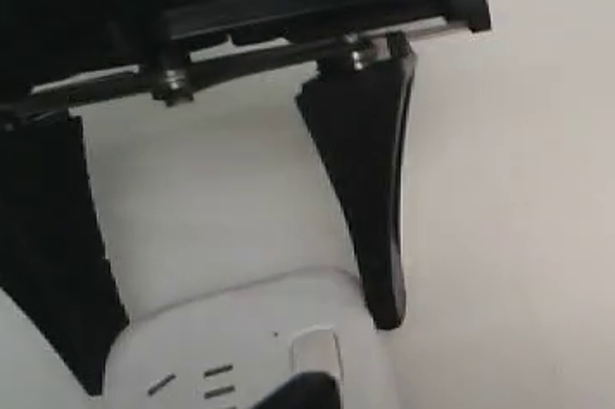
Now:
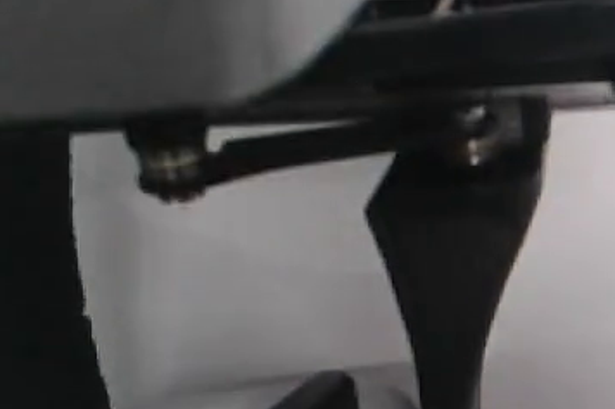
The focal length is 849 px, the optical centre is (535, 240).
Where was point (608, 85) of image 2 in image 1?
[441, 18]
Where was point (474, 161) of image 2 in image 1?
[358, 66]
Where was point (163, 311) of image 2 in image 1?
[154, 278]
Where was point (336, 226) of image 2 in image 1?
[279, 200]
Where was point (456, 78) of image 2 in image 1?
[340, 17]
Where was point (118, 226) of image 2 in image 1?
[109, 228]
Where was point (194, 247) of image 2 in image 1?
[171, 232]
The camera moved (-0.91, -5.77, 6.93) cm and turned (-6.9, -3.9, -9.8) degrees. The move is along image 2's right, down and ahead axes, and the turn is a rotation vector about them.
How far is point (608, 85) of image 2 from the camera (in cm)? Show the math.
In image 1: (441, 18)
Lens distortion: small
With the camera's turn undone = (441, 18) rotated by (6.9, 3.9, 9.8) degrees = (546, -102)
Parallax in y = -102 − 85 = -187 px
Pixels from centre = -102 − 240 = -342 px
Depth = (focal length × move down − pixels from centre × move ahead) / parallax = (849 × (-5.77) − (-342) × 6.93) / (-187) = (-4898.73 − (-2370.06)) / (-187) = -2528.67 / (-187) = 13.5 cm
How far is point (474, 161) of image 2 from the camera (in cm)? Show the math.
In image 1: (358, 66)
Lens distortion: small
With the camera's turn undone = (358, 66) rotated by (6.9, 3.9, 9.8) degrees = (454, -65)
Parallax in y = -65 − 161 = -226 px
Pixels from centre = -65 − 240 = -305 px
Depth = (focal length × move down − pixels from centre × move ahead) / parallax = (849 × (-5.77) − (-305) × 6.93) / (-226) = (-4898.73 − (-2113.65)) / (-226) = -2785.08 / (-226) = 12.3 cm
